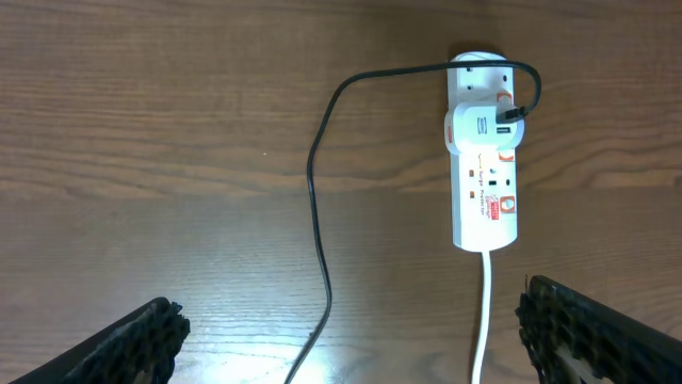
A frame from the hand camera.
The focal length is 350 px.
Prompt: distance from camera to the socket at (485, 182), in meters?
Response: 0.36

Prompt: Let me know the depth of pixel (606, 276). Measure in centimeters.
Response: 40

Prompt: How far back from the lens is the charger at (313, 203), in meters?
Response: 0.37

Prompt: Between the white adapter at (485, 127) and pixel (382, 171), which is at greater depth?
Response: pixel (382, 171)

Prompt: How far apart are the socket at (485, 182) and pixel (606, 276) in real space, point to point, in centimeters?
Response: 20

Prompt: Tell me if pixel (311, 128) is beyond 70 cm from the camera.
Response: No.

